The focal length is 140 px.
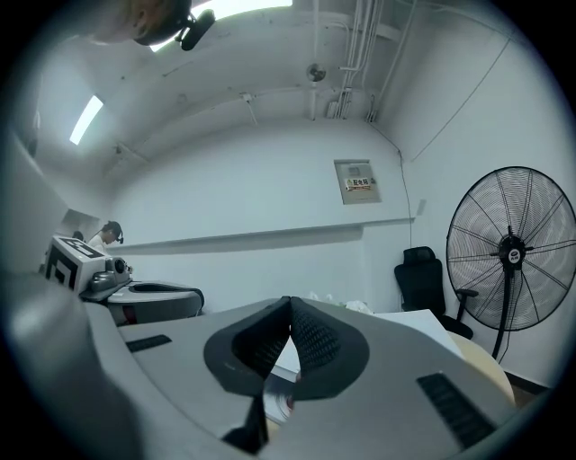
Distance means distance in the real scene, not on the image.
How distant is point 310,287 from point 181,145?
2.91m

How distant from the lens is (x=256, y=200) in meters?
1.40

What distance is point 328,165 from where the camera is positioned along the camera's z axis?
1.44m

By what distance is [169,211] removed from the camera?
145.4 centimetres

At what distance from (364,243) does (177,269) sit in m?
2.25

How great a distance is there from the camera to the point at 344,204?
1.33 meters

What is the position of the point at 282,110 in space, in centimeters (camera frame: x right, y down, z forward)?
(-10.8, -167.8, 153.8)

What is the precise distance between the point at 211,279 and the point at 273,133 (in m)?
2.00

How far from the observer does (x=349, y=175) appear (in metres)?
1.42

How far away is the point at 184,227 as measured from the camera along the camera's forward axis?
1.39 m

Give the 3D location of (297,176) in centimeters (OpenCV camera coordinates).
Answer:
(8.3, -59.2, 142.5)

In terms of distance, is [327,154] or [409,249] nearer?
[409,249]

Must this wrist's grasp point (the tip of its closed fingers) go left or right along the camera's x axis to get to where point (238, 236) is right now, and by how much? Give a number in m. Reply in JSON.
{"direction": "left", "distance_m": 0.561}

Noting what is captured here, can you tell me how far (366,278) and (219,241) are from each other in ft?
5.49

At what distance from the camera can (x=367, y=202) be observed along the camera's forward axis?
133.7cm

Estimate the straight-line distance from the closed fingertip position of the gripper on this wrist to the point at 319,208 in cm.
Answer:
129.5

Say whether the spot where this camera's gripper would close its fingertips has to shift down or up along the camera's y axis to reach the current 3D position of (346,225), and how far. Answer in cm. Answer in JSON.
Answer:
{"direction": "up", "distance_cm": 10.9}

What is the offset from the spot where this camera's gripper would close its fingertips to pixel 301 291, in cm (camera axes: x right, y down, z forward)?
(13.0, 57.1, 121.0)

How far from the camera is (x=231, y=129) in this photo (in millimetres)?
1663

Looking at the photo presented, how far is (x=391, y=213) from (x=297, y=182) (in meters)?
1.09

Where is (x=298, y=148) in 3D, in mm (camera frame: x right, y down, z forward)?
(103, -999, 1506)

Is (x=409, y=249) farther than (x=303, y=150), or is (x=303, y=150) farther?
(x=303, y=150)

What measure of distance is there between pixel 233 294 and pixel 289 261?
71.4 centimetres

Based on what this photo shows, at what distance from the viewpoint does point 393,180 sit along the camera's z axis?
4.447ft
